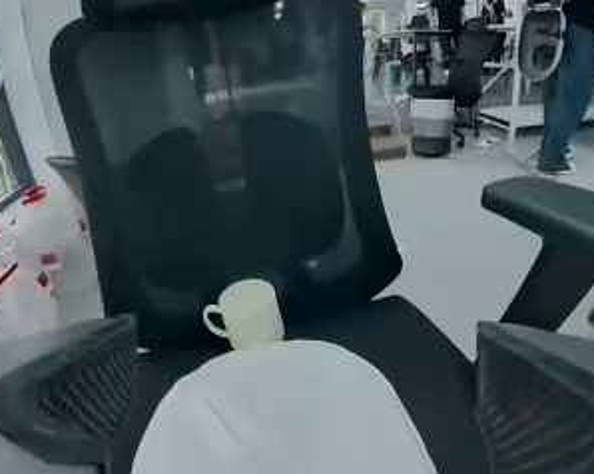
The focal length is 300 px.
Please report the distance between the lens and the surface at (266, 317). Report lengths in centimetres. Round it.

44 cm

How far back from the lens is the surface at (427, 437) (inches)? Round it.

12 in

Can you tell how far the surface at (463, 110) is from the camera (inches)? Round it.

91 in

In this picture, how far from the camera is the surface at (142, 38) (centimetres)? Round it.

36 cm

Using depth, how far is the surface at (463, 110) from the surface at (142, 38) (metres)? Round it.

2.73 m

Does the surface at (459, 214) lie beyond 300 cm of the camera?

No

